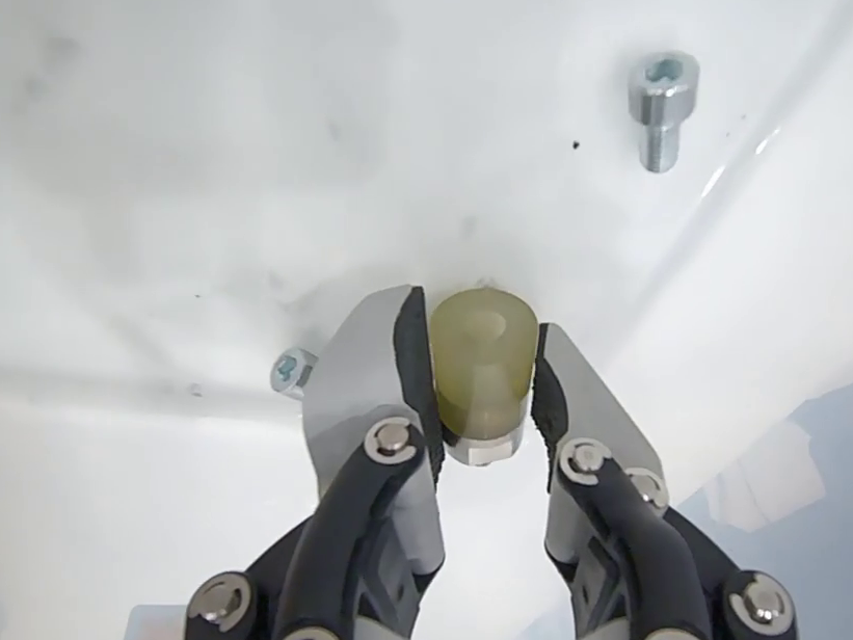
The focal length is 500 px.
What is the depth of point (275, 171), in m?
0.096
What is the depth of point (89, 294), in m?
0.107
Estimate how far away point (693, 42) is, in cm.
9.1
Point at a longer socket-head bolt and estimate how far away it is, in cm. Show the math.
Location: (664, 83)
Edge pixels: (663, 52), (663, 171)
Span in the image = 171 - 52 = 119 px
Actual span: about 2.4 cm
Distance from the camera = focal length * actual span / span in the image = 500 * 2.4 / 119 = 10.1 cm
